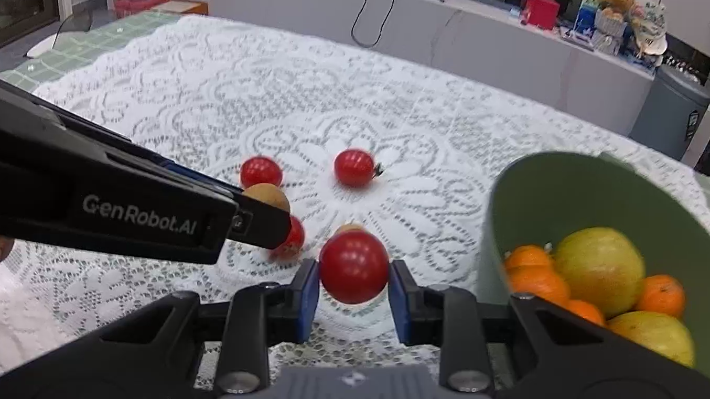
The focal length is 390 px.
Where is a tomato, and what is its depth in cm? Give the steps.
Location: (353, 259)
Edges: (354, 230), (354, 303)
Size in pixels = 303 - 230 = 73 px
True size ≈ 2.7 cm
Distance from the camera = focal length · true size / size in pixels = 390 · 2.7 / 73 = 14.4 cm
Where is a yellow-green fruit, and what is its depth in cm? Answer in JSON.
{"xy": [603, 271], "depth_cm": 19.7}
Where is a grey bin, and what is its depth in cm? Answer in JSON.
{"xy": [676, 103], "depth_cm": 100.4}
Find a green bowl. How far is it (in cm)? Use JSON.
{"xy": [551, 195], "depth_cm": 24.9}
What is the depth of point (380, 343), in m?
0.210
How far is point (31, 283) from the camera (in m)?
0.193
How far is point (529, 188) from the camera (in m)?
0.239
